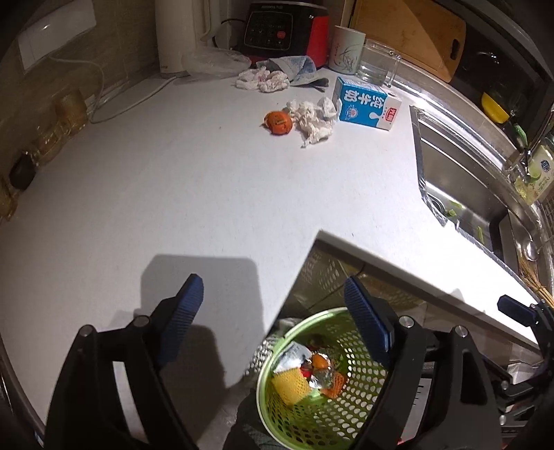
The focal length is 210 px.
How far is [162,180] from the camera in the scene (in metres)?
0.21

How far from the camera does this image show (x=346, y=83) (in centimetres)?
24.8

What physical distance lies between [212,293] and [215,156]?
15.7 cm

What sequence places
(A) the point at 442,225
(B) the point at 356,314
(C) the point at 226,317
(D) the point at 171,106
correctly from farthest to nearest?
(D) the point at 171,106
(A) the point at 442,225
(C) the point at 226,317
(B) the point at 356,314

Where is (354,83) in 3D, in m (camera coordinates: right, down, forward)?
(0.121, -0.212, 0.252)

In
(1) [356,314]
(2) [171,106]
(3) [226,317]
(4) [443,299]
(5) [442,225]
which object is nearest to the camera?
(1) [356,314]

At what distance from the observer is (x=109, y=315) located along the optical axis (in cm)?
13.5

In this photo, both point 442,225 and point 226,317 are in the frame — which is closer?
point 226,317

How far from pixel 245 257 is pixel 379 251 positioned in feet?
0.41

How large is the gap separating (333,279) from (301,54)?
460 millimetres

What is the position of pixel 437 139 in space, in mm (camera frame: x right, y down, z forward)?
(456, -238, 426)

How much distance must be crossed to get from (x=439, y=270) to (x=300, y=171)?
0.638ft

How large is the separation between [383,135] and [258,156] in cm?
21.6

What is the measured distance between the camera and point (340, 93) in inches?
10.32

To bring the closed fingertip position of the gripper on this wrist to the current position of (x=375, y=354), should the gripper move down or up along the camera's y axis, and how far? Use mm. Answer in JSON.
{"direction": "down", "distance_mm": 18}

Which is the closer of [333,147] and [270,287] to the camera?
[270,287]

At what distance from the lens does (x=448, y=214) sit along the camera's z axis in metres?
0.48

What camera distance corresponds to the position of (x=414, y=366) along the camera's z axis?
46 mm

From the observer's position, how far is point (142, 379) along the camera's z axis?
4.3cm

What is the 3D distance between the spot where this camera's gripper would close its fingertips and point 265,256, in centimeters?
4.8

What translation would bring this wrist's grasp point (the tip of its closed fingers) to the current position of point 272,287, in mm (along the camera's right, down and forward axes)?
(0, 14, 33)

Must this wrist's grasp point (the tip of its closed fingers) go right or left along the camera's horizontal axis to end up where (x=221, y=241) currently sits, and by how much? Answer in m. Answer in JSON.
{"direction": "left", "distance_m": 0.045}

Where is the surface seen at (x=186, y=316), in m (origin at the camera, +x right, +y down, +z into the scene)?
(-0.041, 0.043, 0.089)

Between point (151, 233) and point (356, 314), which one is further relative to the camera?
point (151, 233)

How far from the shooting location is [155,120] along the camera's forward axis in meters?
0.28

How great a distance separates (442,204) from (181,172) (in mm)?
683

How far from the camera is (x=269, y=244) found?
0.18m
